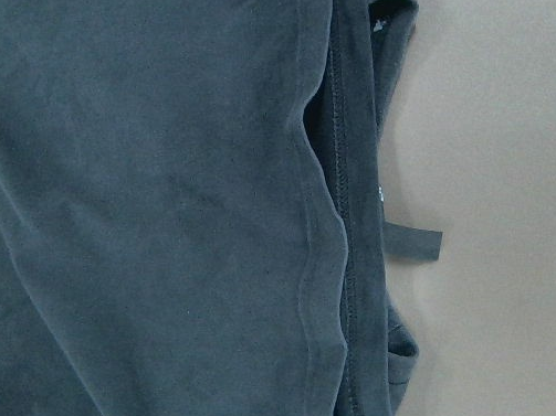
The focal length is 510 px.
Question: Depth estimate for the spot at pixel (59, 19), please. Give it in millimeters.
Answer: 333

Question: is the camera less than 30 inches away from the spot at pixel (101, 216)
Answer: yes

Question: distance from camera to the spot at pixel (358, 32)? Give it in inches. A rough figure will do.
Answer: 10

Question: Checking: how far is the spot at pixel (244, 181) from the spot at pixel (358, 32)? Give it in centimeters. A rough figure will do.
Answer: 10

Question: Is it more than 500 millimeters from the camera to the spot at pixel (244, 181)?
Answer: no

